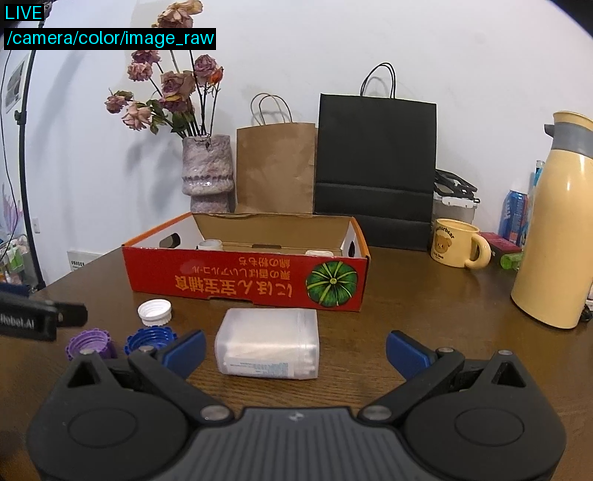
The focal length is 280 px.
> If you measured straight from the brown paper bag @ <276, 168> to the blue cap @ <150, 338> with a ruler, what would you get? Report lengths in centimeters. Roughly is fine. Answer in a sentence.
A straight line from the brown paper bag @ <276, 168> to the blue cap @ <150, 338> would be 48 cm long.
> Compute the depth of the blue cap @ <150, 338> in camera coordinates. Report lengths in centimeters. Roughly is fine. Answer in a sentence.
From the lens, the blue cap @ <150, 338> is about 23 cm away.
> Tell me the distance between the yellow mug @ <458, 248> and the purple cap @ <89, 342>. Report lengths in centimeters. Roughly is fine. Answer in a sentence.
The direct distance between the yellow mug @ <458, 248> and the purple cap @ <89, 342> works out to 57 cm.
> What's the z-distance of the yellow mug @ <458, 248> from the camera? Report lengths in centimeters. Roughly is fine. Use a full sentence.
The camera's distance to the yellow mug @ <458, 248> comes out to 45 cm.
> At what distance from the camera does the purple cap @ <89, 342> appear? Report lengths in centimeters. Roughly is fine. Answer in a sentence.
In this image, the depth of the purple cap @ <89, 342> is roughly 21 cm.
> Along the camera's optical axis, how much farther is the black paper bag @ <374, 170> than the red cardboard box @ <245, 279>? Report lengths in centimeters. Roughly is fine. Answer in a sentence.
The black paper bag @ <374, 170> is farther from the camera than the red cardboard box @ <245, 279> by 20 cm.
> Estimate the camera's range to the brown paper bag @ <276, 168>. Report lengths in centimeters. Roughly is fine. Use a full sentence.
The camera's distance to the brown paper bag @ <276, 168> comes out to 60 cm.
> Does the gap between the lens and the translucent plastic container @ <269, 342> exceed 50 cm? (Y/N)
N
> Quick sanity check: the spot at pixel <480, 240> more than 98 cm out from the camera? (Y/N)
N
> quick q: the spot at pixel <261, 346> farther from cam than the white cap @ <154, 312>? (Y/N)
N
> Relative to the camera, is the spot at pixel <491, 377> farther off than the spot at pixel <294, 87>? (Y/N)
N
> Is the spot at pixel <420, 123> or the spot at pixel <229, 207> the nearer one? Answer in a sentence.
Looking at the spot at pixel <420, 123> and the spot at pixel <229, 207>, the camera sits closer to the spot at pixel <420, 123>.
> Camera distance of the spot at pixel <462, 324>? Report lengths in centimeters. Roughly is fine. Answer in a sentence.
The spot at pixel <462, 324> lies at roughly 29 cm from the camera.
